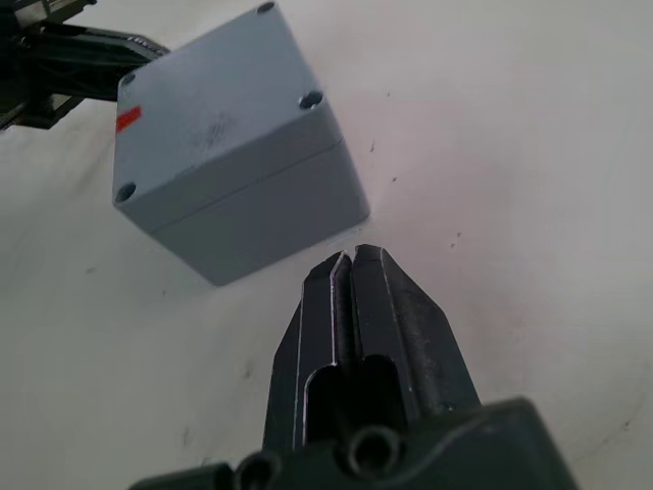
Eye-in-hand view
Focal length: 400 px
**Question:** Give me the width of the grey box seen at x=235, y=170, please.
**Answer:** 6.6 centimeters, roughly.

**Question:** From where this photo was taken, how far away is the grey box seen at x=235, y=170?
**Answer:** Approximately 11.6 centimeters.

